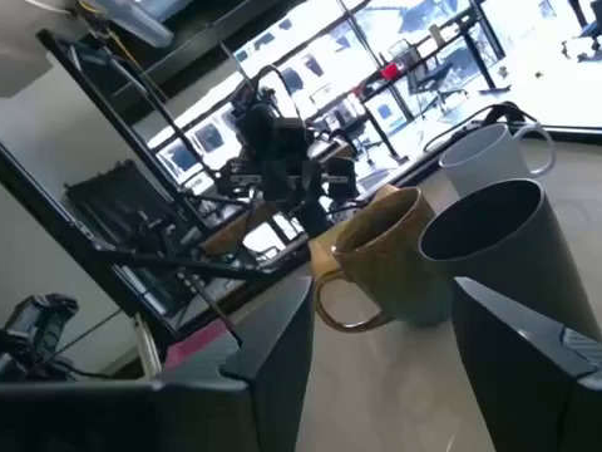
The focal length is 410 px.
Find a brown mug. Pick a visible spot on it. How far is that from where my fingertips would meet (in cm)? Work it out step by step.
Where the fingertips would meet: pixel (393, 296), depth: about 10.9 cm
Brown mug: pixel (383, 263), depth: about 35.5 cm
Forward = object depth - fingertip depth = 35.5 - 10.9 = 24.6 cm
Right of the fingertips: about 1.5 cm
Down from the fingertips: about 1.3 cm
Straight-line distance = sqrt(forward^2 + right^2 + down^2) = sqrt(24.6^2 + 1.5^2 + 1.3^2) = 24.7 cm
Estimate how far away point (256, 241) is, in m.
1.822
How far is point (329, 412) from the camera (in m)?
0.374
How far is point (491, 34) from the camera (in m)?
3.931
